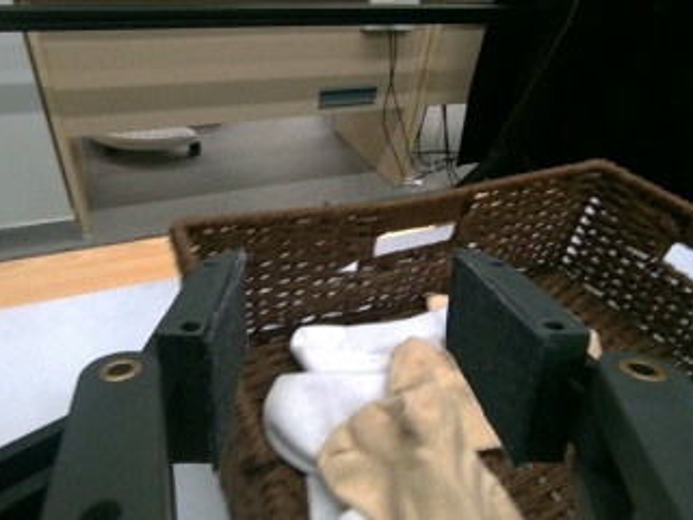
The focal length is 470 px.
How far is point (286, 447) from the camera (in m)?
0.296
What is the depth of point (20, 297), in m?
0.428
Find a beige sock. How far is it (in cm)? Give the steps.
Position in the image: (401, 469)
Endpoints: (331, 486), (466, 427)
Apparent size = √((466 − 331)² + (486 − 427)²) = 147 px
Real size ≈ 8.8 cm
Distance from the camera = focal length × real size / apparent size = 470 × 8.8 / 147 = 28.1 cm
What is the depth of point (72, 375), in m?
0.349
